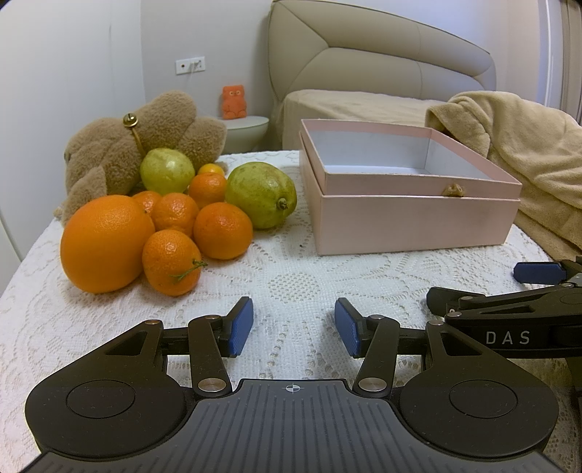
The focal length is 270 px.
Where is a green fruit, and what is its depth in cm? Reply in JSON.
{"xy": [257, 187], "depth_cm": 20.9}
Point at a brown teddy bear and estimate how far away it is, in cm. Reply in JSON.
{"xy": [104, 156], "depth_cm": 23.5}
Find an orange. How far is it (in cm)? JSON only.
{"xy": [104, 238], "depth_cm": 14.2}
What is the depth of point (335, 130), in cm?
34.0
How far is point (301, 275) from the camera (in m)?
0.192
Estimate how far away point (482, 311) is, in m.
0.095
